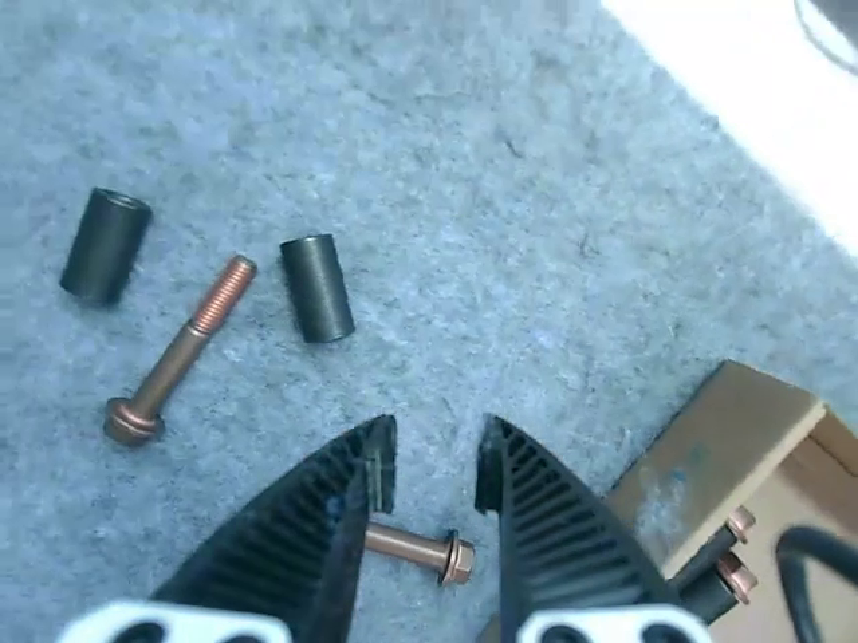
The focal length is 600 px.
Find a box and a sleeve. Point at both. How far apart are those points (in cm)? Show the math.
Box: pixel (709, 429), depth ≈ 20.6 cm
Sleeve: pixel (317, 286), depth ≈ 19.7 cm
Gap across the image ≈ 14.0 cm
Depth gap = 20.6 - 19.7 = 0.9 cm
Total distance = sqrt(gap across the image^2 + depth gap^2) = sqrt(14.0^2 + 0.9^2) = 14.0 cm
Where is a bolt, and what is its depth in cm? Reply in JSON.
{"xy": [416, 547], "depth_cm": 22.1}
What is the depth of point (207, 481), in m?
0.22
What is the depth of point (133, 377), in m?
0.21
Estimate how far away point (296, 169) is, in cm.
20.5
